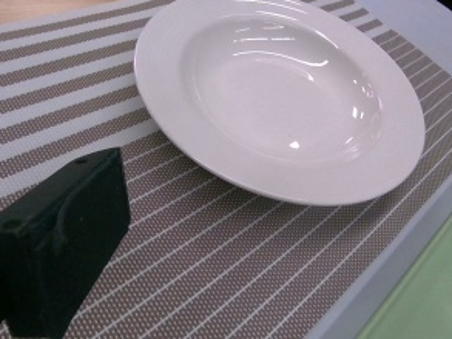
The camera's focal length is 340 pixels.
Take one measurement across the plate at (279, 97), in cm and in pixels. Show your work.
Actual span ≈ 20.0 cm
Edges: (143, 29), (414, 164)
Span in pixels = √((414 - 143)² + (164 - 29)²) = 303 px
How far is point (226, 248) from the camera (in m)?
0.187
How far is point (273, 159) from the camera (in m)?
0.209
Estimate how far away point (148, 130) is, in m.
0.222
